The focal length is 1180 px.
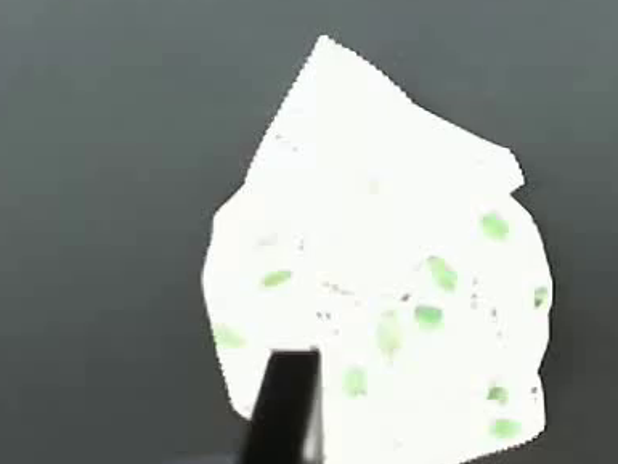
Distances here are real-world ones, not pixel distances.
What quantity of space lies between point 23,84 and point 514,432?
0.261 metres

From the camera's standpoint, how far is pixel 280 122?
50.3 cm

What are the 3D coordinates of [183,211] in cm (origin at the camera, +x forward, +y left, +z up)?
(51.9, 5.3, 0.9)

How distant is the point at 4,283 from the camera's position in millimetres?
534

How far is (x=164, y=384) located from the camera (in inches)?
21.34

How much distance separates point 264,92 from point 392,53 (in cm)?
5.7

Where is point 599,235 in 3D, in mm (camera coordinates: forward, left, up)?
(508, -128, -1)

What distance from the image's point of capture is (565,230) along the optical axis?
1.666 ft

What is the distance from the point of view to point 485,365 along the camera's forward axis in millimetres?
488

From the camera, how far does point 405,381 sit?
481 millimetres

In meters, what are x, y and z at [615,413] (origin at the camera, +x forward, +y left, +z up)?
(0.531, -0.142, -0.084)

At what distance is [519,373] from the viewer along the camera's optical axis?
0.502 m

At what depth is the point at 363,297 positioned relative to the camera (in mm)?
491

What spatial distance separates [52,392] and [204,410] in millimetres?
69

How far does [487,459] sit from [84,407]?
0.613 ft

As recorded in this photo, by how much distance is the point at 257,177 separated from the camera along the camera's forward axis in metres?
0.509
